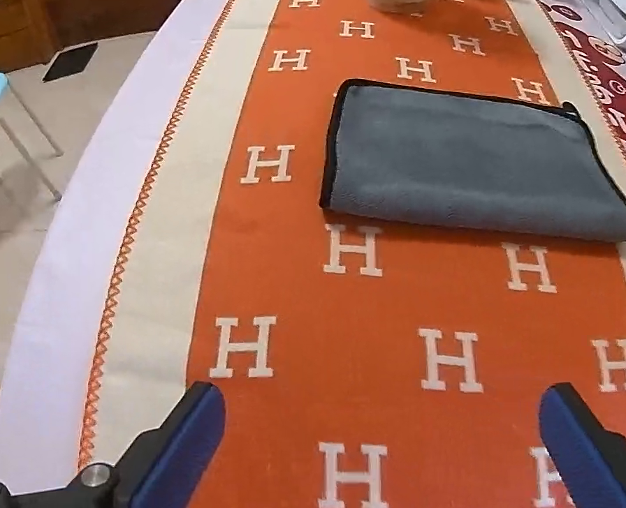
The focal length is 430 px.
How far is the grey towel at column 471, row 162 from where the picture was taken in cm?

37.2 centimetres

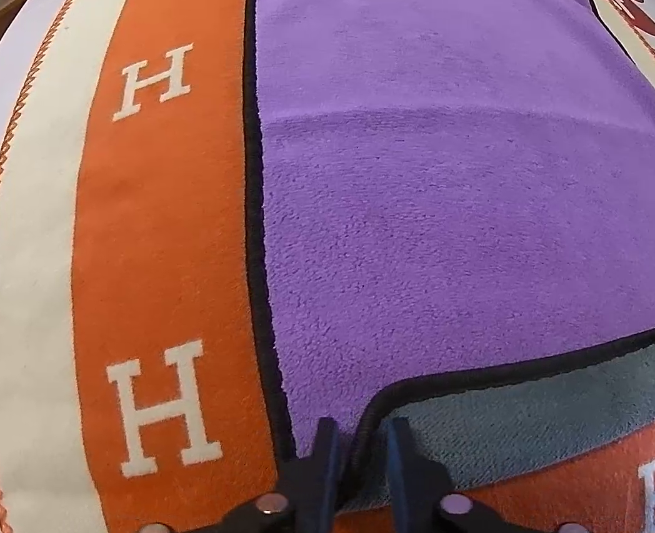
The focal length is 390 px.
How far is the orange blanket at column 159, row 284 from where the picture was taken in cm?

14.6 centimetres

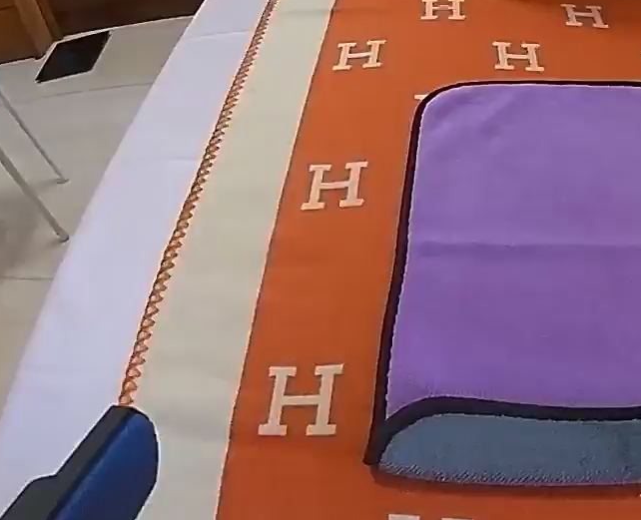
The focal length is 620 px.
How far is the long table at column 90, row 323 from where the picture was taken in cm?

41.9 centimetres

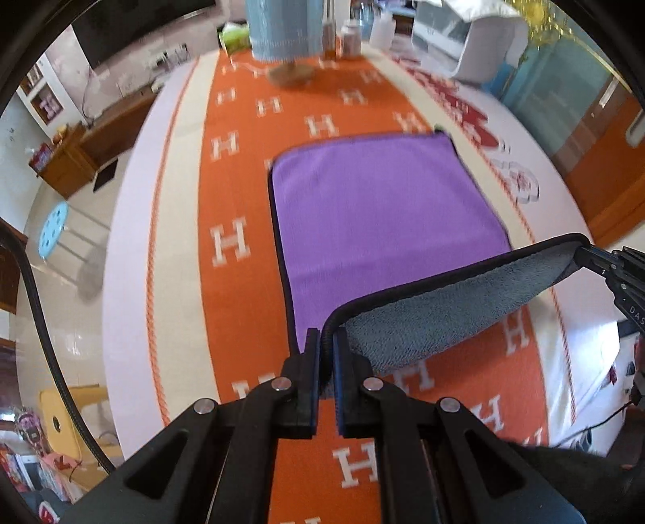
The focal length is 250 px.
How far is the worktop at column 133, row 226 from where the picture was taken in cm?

28.0 centimetres

